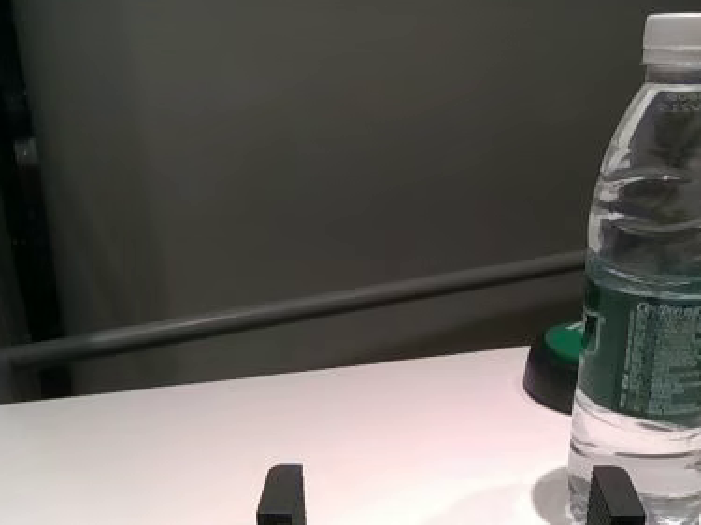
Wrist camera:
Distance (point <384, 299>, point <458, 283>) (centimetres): 8.8
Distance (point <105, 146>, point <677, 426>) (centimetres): 69.2
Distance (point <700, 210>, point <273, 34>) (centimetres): 66.0
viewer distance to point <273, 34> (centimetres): 84.1
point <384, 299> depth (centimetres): 77.4
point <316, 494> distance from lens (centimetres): 36.1
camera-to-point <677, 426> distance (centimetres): 28.2
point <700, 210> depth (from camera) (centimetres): 26.3
